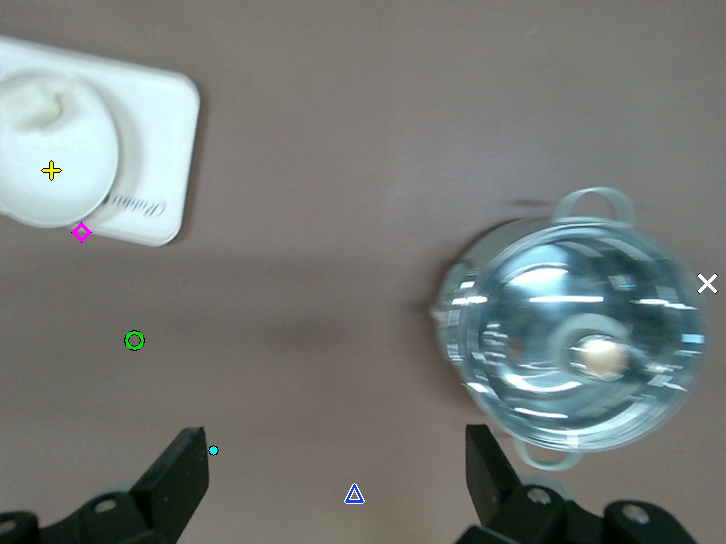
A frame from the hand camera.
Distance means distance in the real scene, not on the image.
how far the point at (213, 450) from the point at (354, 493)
Roughly 21.1cm.
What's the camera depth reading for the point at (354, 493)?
Roughly 62.3cm.
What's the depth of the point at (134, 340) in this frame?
Roughly 61.2cm.
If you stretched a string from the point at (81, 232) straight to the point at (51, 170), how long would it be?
Roughly 9.0cm.
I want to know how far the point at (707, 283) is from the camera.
Roughly 55.3cm.
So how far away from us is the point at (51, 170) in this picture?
Roughly 58.3cm.
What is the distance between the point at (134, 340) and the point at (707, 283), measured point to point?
Roughly 76.6cm.
